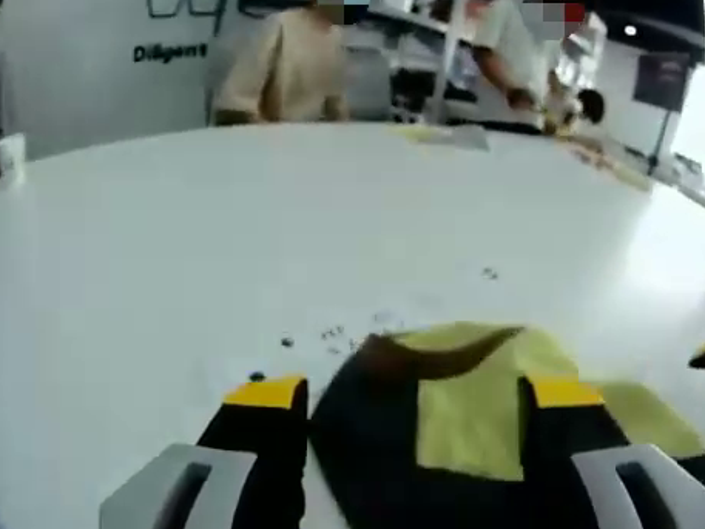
(1) Guess how far the white table located at column 144, row 249 is from the lens.
Solution: The depth is 11 inches.
(2) please estimate depth for point column 462, row 233
Solution: Somewhere near 15 inches.
(3) Of point column 326, row 341 and the garment located at column 485, row 481, which has the smaller depth?
Solution: Going with the garment located at column 485, row 481.
